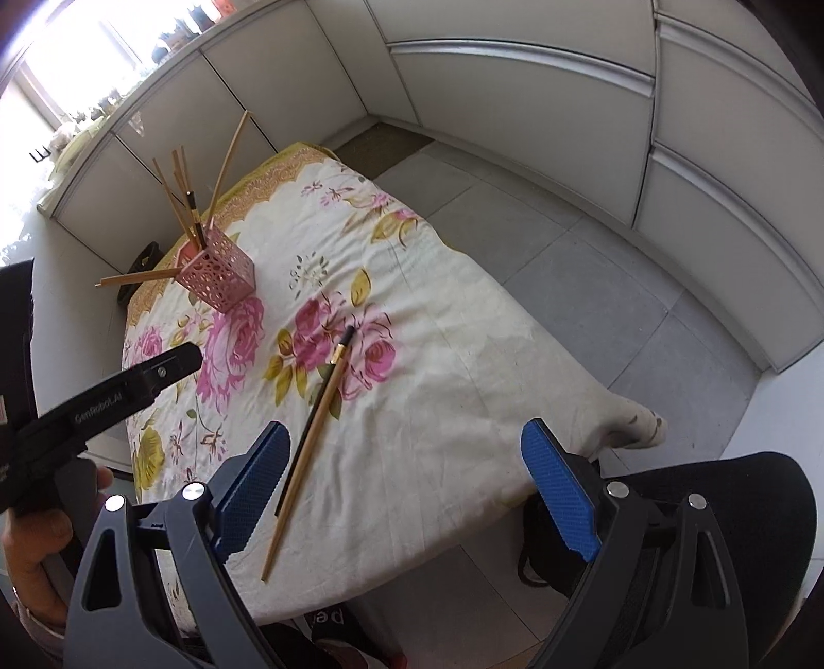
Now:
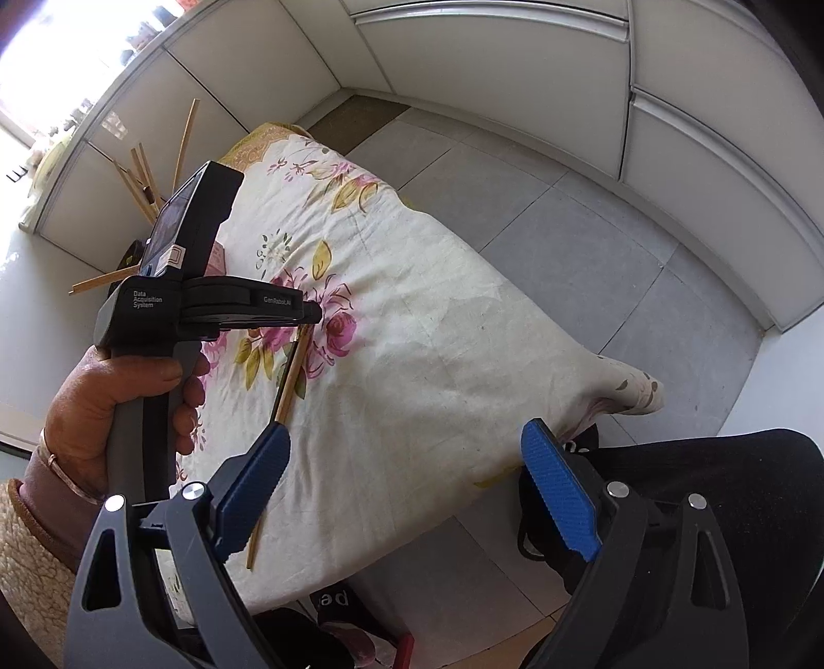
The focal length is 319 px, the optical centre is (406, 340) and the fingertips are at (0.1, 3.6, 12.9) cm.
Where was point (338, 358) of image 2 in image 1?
[376, 383]
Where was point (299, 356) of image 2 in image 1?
[335, 378]
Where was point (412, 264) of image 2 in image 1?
[452, 301]
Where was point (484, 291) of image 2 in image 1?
[518, 331]
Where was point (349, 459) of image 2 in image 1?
[383, 478]
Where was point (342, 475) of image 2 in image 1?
[374, 493]
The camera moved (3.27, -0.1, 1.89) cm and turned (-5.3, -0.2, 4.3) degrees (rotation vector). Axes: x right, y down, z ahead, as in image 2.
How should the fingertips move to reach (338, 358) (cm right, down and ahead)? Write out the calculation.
Match in image 1: (376, 383)
Lens distortion: small
With the camera's turn undone = (376, 383) rotated by (5.3, 0.2, -4.3) degrees = (380, 355)
Disparity in x = 380 - 338 = 42 px
Pixels from centre = 380 - 406 = -26 px
Depth = (focal length * move right - pixels from centre * move ahead) / disparity = (319 * 3.27 - (-26) * 1.89) / 42 = (1043.13 - (-49.14)) / 42 = 1092.27 / 42 = 26.0 cm
Right of the camera = (x - centre x) * depth / focal length = (338 - 406) * 26.0 / 319 = -5.5 cm
Down from the camera = (y - centre y) * depth / focal length = (358 - 340) * 26.0 / 319 = 1.5 cm
From the fingertips = (right, down, depth) - fingertips = (-5.5, 1.5, 26.0) - (0.1, 3.6, 12.9) = (-5.6, -2.1, 13.1) cm
Between the fingers? no
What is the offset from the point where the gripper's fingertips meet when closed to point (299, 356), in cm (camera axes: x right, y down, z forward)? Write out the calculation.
Match in image 1: (335, 378)
Lens distortion: too large to triangulate
Depth ≈ 27.0 cm
Right of the camera ≈ -9.5 cm
Down from the camera ≈ 1.4 cm
From the fingertips = (right, down, depth) - fingertips = (-9.5, 1.4, 27.0) - (0.1, 3.6, 12.9) = (-9.6, -2.2, 14.1) cm
Between the fingers? no
